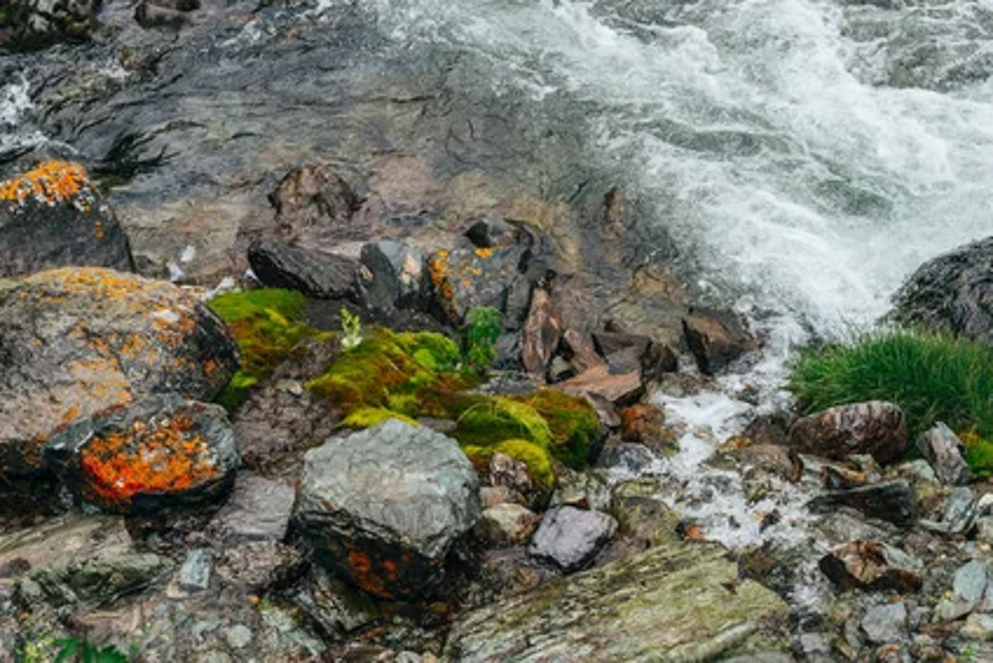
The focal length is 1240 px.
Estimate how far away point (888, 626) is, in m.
5.64
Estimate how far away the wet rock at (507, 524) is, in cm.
618.8
